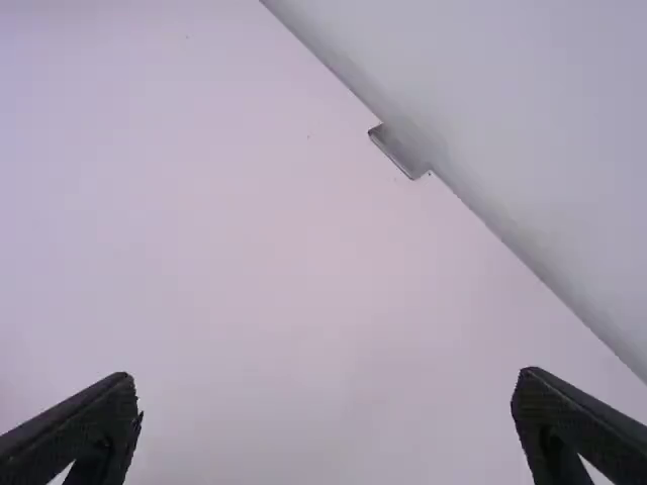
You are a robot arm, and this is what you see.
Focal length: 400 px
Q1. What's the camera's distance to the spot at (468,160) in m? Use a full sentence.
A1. The depth of the spot at (468,160) is 0.373 m.

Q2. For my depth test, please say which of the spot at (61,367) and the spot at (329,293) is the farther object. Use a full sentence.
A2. Comparing the spot at (61,367) with the spot at (329,293), the object at greater depth is the spot at (329,293).

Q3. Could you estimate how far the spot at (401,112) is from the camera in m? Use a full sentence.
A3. The distance from the camera to the spot at (401,112) is 0.398 m.

